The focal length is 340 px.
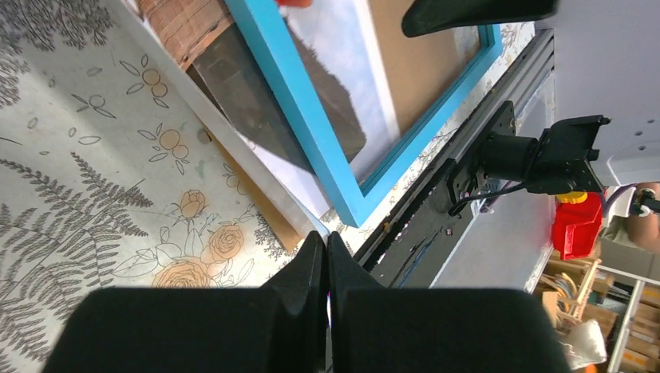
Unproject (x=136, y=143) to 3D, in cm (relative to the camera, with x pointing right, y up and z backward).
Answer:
(-11.2, 2.5, -19.7)

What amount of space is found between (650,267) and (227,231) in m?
4.783

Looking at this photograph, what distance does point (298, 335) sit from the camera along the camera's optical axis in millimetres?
48

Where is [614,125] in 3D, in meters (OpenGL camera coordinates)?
(0.315, 0.067, -0.374)

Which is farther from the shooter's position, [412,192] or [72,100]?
[412,192]

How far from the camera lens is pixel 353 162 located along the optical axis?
0.316m

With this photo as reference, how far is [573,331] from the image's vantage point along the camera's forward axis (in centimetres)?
280.3

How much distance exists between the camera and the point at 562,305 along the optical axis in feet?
10.005

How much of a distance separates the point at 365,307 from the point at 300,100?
0.218 metres

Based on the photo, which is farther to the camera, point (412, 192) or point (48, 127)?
point (412, 192)

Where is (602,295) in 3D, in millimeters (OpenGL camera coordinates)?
(2923, -1169, -3614)

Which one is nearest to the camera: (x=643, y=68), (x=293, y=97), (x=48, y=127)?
(x=48, y=127)

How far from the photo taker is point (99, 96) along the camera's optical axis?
0.181m

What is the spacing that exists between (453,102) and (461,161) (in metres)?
0.100

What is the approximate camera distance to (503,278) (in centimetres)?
68.1

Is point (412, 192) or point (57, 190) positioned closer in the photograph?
point (57, 190)

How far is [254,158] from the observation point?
0.786ft

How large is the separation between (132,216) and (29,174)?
0.171ft

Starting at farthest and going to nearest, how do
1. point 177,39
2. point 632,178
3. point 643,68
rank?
point 643,68
point 632,178
point 177,39

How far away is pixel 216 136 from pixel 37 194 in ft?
0.322

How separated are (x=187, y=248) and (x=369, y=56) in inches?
8.65

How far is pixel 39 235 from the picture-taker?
0.175 m

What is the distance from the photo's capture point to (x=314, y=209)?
29.4cm
